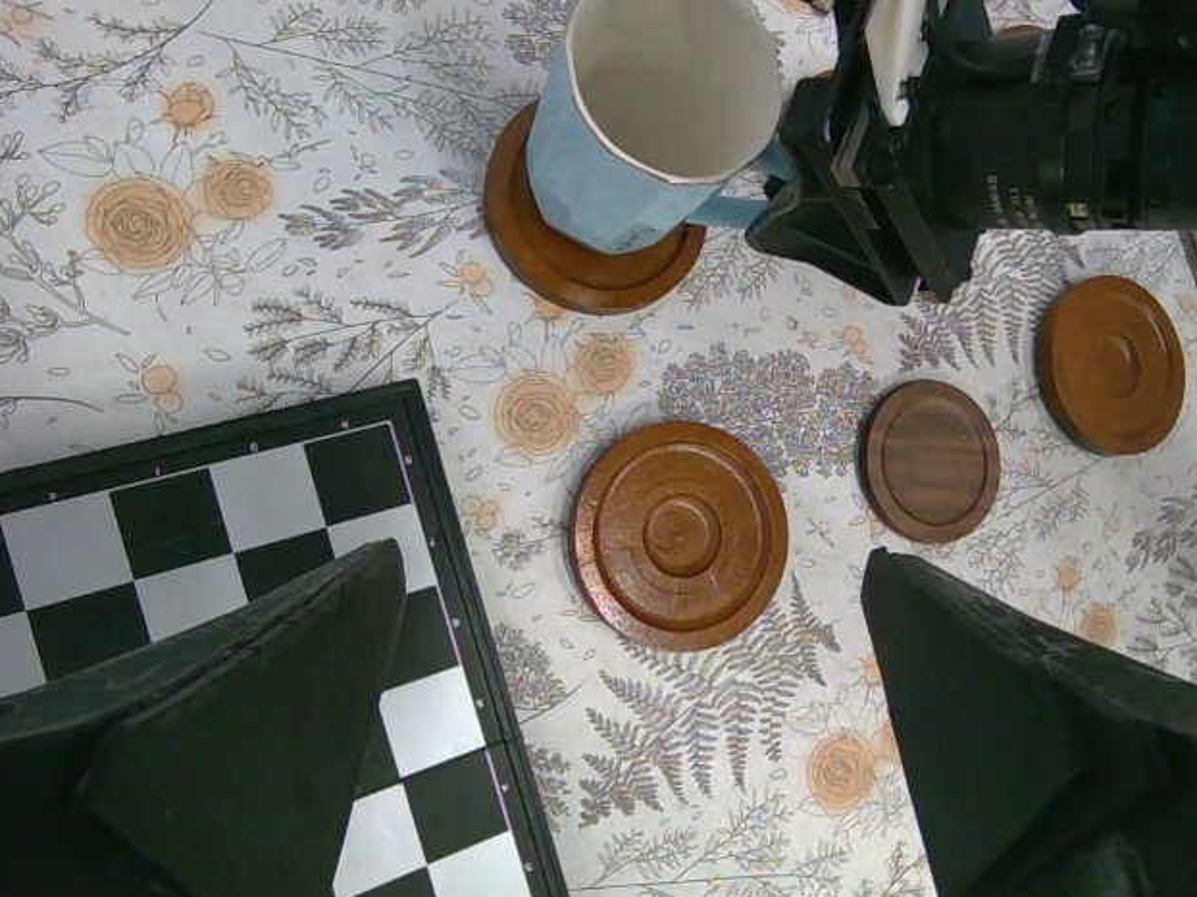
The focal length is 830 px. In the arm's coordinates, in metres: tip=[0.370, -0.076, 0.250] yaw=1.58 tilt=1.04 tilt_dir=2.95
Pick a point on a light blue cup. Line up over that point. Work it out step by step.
Light blue cup: at (662, 99)
Where the gripper would land: (478, 578)
Error right in the image ≈ 0.057 m
Error up in the image ≈ 0.185 m
Image right, in the arm's axes = (cos(yaw), sin(yaw)) = (cos(1.58), sin(1.58)) = (-0.009, 1.000)
Image up, in the arm's axes = (-sin(yaw), cos(yaw)) = (-1.000, -0.009)
Move = error right * image right + error up * image up = 0.057 * (-0.009, 1.000) + 0.185 * (-1.000, -0.009) = (-0.186, 0.055) m
Goal = tip + move = (0.370, -0.076) + (-0.186, 0.055) = (0.184, -0.021) m
Length of the move = sqrt((-0.186)^2 + 0.055^2) = 0.194 m
Lined up before moving (within 0.02 m)? 0.194 >= 0.02, so no
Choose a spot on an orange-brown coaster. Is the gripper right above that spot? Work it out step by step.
Orange-brown coaster: at (680, 526)
Where the gripper would land: (478, 578)
Error right in the image ≈ 0.098 m
Error up in the image ≈ 0.025 m
Image right, in the arm's axes = (cos(yaw), sin(yaw)) = (cos(1.58), sin(1.58)) = (-0.009, 1.000)
Image up, in the arm's axes = (-sin(yaw), cos(yaw)) = (-1.000, -0.009)
Move = error right * image right + error up * image up = 0.098 * (-0.009, 1.000) + 0.025 * (-1.000, -0.009) = (-0.026, 0.098) m
Goal = tip + move = (0.370, -0.076) + (-0.026, 0.098) = (0.344, 0.022) m
Length of the move = sqrt((-0.026)^2 + 0.098^2) = 0.101 m
Lined up (within 0.02 m)? 0.101 >= 0.02, so no
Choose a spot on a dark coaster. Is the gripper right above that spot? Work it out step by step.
Dark coaster: at (928, 451)
Where the gripper would land: (478, 578)
Error right in the image ≈ 0.242 m
Error up in the image ≈ 0.068 m
Image right, in the arm's axes = (cos(yaw), sin(yaw)) = (cos(1.58), sin(1.58)) = (-0.009, 1.000)
Image up, in the arm's axes = (-sin(yaw), cos(yaw)) = (-1.000, -0.009)
Move = error right * image right + error up * image up = 0.242 * (-0.009, 1.000) + 0.068 * (-1.000, -0.009) = (-0.070, 0.241) m
Goal = tip + move = (0.370, -0.076) + (-0.070, 0.241) = (0.300, 0.165) m
Length of the move = sqrt((-0.070)^2 + 0.241^2) = 0.251 m
Lined up (within 0.02 m)? 0.251 >= 0.02, so no
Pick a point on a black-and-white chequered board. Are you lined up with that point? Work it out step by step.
Black-and-white chequered board: at (10, 576)
Where the gripper would land: (478, 578)
Error right in the image ≈ -0.169 m
Error up in the image ≈ 0.000 m
Image right, in the arm's axes = (cos(yaw), sin(yaw)) = (cos(1.58), sin(1.58)) = (-0.009, 1.000)
Image up, in the arm's axes = (-sin(yaw), cos(yaw)) = (-1.000, -0.009)
Move = error right * image right + error up * image up = -0.169 * (-0.009, 1.000) + 0.000 * (-1.000, -0.009) = (0.002, -0.169) m
Goal = tip + move = (0.370, -0.076) + (0.002, -0.169) = (0.372, -0.245) m
Length of the move = sqrt(0.002^2 + (-0.169)^2) = 0.169 m
Lined up (within 0.02 m)? 0.169 >= 0.02, so no
